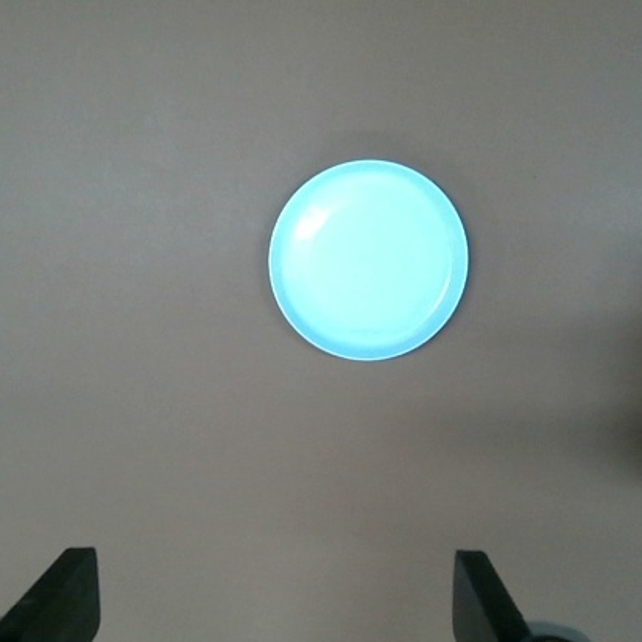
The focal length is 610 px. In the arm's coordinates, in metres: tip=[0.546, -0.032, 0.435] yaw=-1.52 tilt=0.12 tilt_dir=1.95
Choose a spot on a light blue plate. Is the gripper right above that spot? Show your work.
Light blue plate: at (370, 262)
Where the gripper would land: (352, 362)
Gap right in the image ≈ 0.018 m
Gap up in the image ≈ 0.097 m
Image right, in the arm's axes = (cos(yaw), sin(yaw)) = (cos(-1.52), sin(-1.52)) = (0.051, -0.999)
Image up, in the arm's axes = (-sin(yaw), cos(yaw)) = (0.999, 0.051)
Move = gap right × image right + gap up × image up = 0.018 × (0.051, -0.999) + 0.097 × (0.999, 0.051) = (0.098, -0.013) m
Goal = tip + move = (0.546, -0.032) + (0.098, -0.013) = (0.644, -0.045) m
Length of the move = √(0.098² + (-0.013)²) = 0.099 m
Lined up (within 0.02 m)? 0.099 ≥ 0.02, so no
